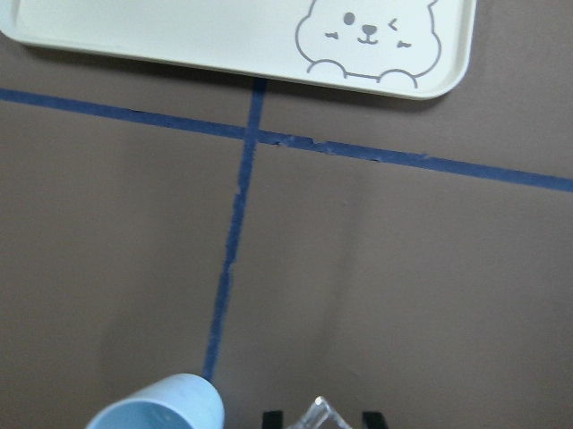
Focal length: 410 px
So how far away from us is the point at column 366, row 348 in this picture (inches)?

around 11.8 in

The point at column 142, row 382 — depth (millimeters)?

around 306 mm

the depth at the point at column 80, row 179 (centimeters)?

around 32.3 cm

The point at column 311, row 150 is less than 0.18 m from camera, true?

no

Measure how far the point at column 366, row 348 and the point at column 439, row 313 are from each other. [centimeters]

around 5.8 cm

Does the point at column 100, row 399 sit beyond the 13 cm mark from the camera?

yes

